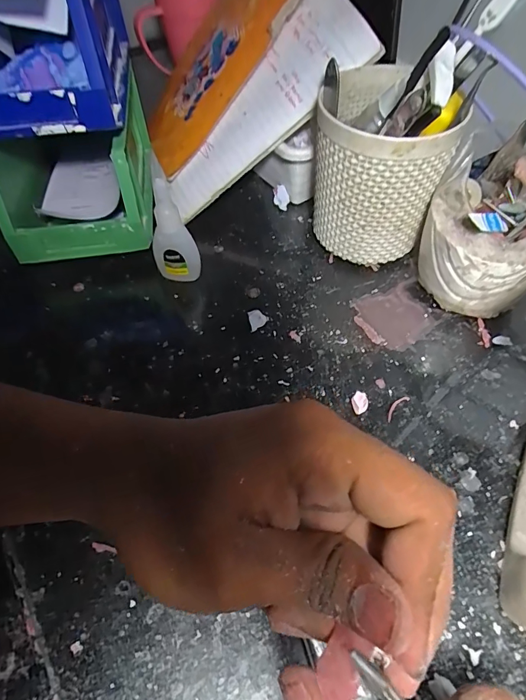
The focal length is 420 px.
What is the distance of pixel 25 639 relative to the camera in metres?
0.211

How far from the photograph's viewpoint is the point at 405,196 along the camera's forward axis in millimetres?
286

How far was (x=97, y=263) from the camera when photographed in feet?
1.111

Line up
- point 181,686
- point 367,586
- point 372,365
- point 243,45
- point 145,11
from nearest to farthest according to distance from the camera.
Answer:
point 367,586 < point 181,686 < point 372,365 < point 243,45 < point 145,11

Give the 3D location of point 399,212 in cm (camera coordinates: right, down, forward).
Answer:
(9.5, -9.7, 29.6)

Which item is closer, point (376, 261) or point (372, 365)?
point (372, 365)

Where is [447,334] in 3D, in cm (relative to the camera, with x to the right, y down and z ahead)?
(13.4, -1.1, 30.7)

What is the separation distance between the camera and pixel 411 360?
0.295m

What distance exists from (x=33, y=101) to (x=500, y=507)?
36.5cm

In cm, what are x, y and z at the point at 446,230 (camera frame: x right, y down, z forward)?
(11.9, -7.7, 27.4)

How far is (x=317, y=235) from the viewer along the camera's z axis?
0.348m

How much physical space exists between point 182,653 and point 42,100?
1.053 ft

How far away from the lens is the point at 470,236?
26.5 cm

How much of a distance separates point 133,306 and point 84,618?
0.206m

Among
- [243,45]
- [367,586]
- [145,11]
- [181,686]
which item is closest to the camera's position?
[367,586]

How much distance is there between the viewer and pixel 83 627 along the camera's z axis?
0.211m

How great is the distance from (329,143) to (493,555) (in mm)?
262

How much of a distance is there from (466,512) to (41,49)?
0.397 meters

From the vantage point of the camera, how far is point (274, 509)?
0.136 m

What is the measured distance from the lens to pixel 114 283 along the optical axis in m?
0.343

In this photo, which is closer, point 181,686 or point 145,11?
point 181,686

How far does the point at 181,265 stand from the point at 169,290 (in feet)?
0.082

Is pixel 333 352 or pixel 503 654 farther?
pixel 333 352
